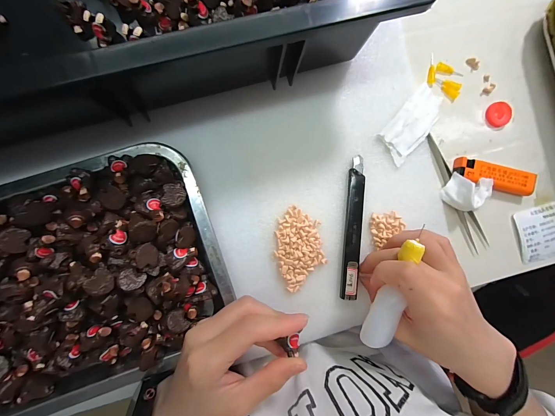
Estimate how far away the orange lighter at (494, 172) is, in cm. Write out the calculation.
Endpoints: (452, 166), (535, 187)
True span ≈ 8.6 cm
Span in pixels = √((535 - 452)² + (187 - 166)²) = 86 px
Focal length ≈ 270 px
Depth = focal length · true span / span in pixels = 270 · 8.6 / 86 = 27.0 cm
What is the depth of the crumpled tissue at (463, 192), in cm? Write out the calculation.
Endpoints: (439, 192), (492, 192)
True span ≈ 5.1 cm
Span in pixels = 492 - 439 = 53 px
Depth = focal length · true span / span in pixels = 270 · 5.1 / 53 = 26.0 cm
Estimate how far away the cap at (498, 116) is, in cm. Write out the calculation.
Endpoints: (484, 115), (512, 115)
True span ≈ 2.9 cm
Span in pixels = 512 - 484 = 28 px
Depth = focal length · true span / span in pixels = 270 · 2.9 / 28 = 28.0 cm
